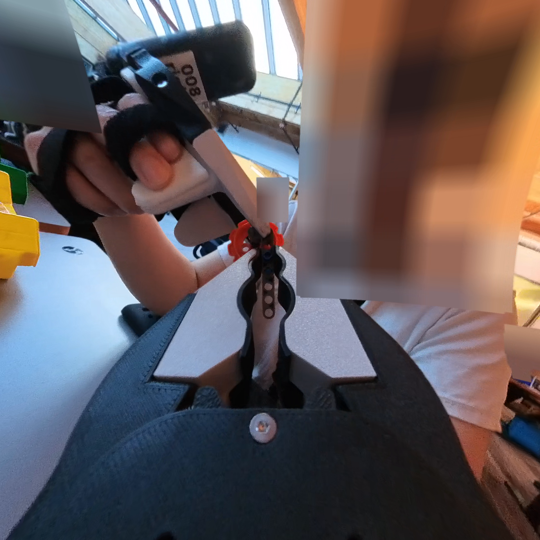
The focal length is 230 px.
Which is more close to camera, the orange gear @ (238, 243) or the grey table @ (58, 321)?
the orange gear
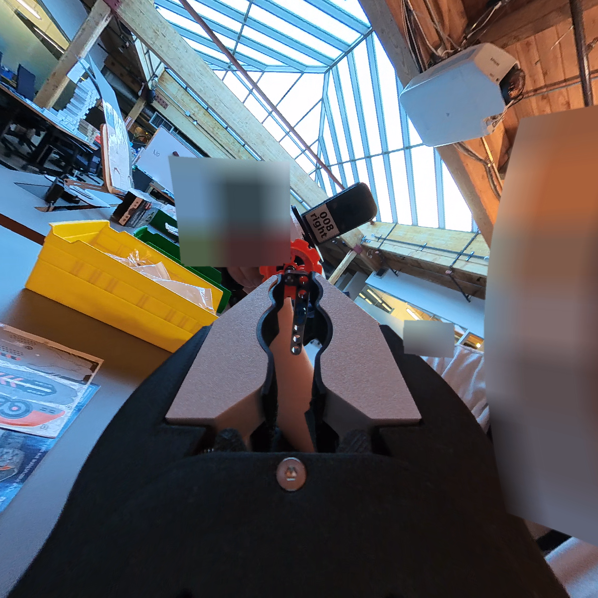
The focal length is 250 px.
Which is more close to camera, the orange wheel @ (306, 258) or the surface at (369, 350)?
the surface at (369, 350)
